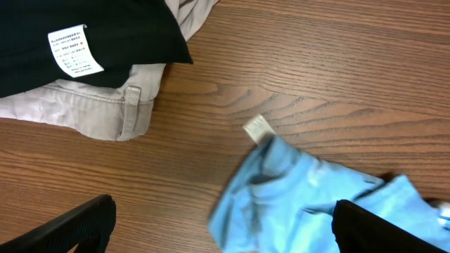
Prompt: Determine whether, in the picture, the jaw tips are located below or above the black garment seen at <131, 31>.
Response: Below

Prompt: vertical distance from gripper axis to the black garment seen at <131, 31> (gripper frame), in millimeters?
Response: 62 mm up

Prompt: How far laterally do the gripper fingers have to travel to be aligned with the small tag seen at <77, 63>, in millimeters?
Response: 104 mm left

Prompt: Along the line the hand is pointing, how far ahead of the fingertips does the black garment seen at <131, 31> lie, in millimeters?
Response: 98 mm

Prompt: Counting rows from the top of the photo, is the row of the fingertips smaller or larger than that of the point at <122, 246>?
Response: Smaller

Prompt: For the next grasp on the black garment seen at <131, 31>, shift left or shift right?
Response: Left

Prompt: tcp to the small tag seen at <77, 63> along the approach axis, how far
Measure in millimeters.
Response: 92 mm

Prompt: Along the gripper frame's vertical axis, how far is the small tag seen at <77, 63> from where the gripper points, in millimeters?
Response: 42 mm up

